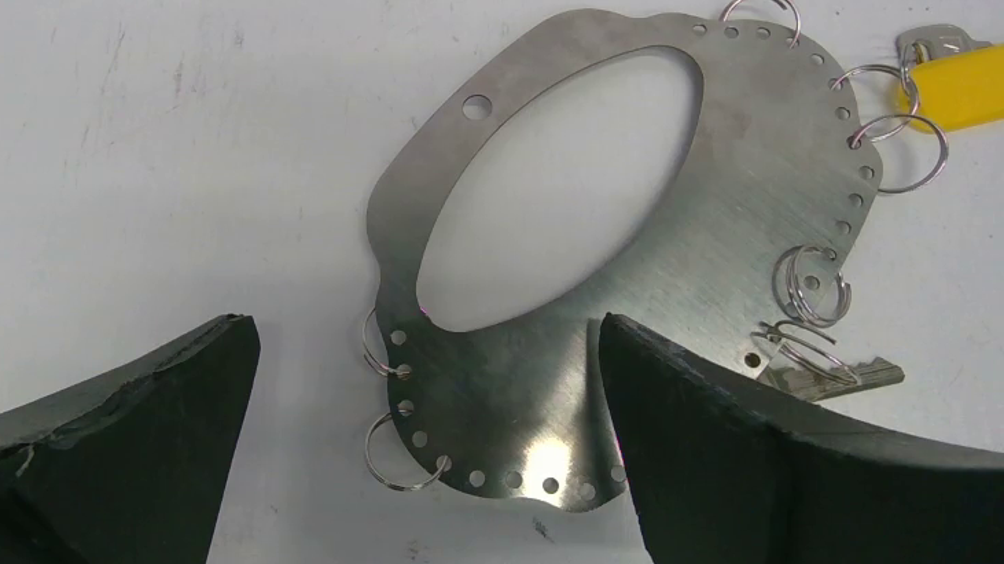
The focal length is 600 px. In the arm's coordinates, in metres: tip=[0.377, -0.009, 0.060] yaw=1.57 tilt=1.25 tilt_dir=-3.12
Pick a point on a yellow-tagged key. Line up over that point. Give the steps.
Yellow-tagged key: pixel (957, 77)
Spot straight below the gripper: (427, 342)
Gap right in the picture: about 0.163 m
Gap up in the picture: about 0.079 m
Picture right, in the arm's axes = (cos(yaw), sin(yaw)) = (cos(1.57), sin(1.57)) = (0.001, 1.000)
Picture up, in the arm's axes = (-sin(yaw), cos(yaw)) = (-1.000, 0.001)
Move = gap right * picture right + gap up * picture up = 0.163 * (0.001, 1.000) + 0.079 * (-1.000, 0.001) = (-0.079, 0.163) m
Goal = tip + move = (0.377, -0.009) + (-0.079, 0.163) = (0.298, 0.154) m
Distance to move = sqrt((-0.079)^2 + 0.163^2) = 0.181 m
Already lined up (within 0.02 m)? 0.181 >= 0.02, so no
